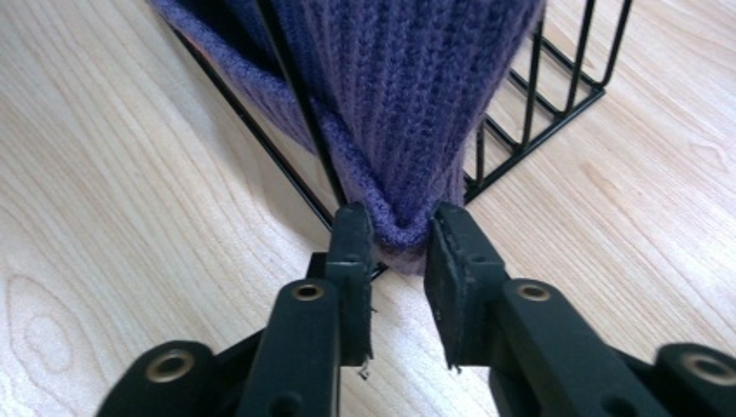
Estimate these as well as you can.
Operator: Which has the larger depth value, pixel (217, 164) or pixel (379, 120)?
Robot: pixel (217, 164)
Operator: Which is at a greater distance from the camera, pixel (387, 297) or the knit near (400, 105)?
Robot: pixel (387, 297)
Operator: What's the depth of pixel (571, 152) in this frame (inches)? Just the number.
Robot: 7.3
Operator: Find the real distance, not the image one, between pixel (217, 164) and the knit near (400, 105). Report lengths in inches. Just the number.
Robot: 5.0
Operator: Straight-line distance, pixel (466, 350) to pixel (571, 152) (inches)? Just the number.
Robot: 6.0
Operator: Distance of pixel (101, 370) from the lens (inches)? Just the number.
Robot: 5.4
